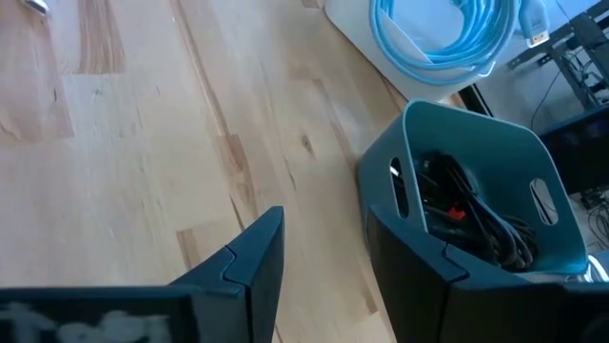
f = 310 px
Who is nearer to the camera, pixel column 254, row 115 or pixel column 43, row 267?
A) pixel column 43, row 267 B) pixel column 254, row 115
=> A) pixel column 43, row 267
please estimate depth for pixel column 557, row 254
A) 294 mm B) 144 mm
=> A) 294 mm
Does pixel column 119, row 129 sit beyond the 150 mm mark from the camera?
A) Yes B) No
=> A) Yes
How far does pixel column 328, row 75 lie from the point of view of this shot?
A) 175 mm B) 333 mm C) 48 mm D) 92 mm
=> B) 333 mm
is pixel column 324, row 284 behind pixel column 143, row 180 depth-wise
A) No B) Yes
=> B) Yes
